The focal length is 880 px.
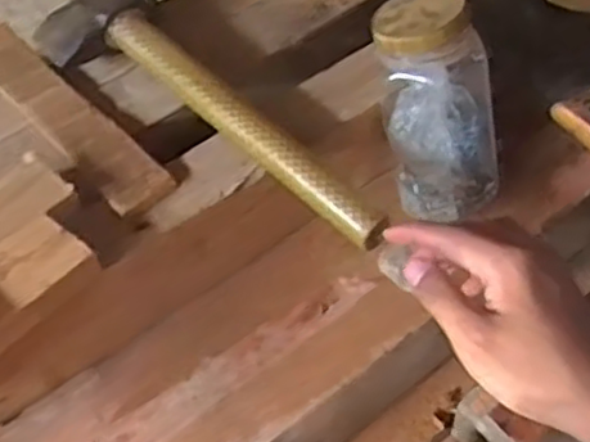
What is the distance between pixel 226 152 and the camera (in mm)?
600

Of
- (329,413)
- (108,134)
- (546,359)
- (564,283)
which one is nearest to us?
(546,359)

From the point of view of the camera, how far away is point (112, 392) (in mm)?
598

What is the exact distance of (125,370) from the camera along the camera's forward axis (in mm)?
607

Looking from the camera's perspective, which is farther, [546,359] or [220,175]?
[220,175]

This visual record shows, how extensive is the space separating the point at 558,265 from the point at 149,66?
1.047ft

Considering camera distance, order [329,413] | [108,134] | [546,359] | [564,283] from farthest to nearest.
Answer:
1. [108,134]
2. [329,413]
3. [564,283]
4. [546,359]

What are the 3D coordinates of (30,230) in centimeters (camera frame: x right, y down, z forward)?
(-15.6, 0.5, 55.2)

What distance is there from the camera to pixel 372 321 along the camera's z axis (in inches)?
23.39

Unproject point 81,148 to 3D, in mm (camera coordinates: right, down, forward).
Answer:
(-142, -49, 616)

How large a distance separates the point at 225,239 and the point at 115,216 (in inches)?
3.04

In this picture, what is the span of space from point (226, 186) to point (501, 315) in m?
0.217

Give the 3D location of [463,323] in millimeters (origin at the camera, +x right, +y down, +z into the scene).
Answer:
(89, 54, 458)

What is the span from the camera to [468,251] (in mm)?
476

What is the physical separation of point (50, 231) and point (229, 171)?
0.385ft

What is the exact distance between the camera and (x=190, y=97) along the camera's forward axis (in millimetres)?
610

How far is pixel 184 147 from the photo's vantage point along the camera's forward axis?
0.612m

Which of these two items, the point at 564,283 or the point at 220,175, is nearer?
the point at 564,283

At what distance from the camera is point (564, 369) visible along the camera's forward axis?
17.18 inches

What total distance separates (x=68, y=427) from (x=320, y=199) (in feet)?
0.707

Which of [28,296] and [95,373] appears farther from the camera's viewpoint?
[95,373]

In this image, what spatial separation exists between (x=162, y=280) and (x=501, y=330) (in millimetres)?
239

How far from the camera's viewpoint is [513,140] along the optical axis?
2.104 ft
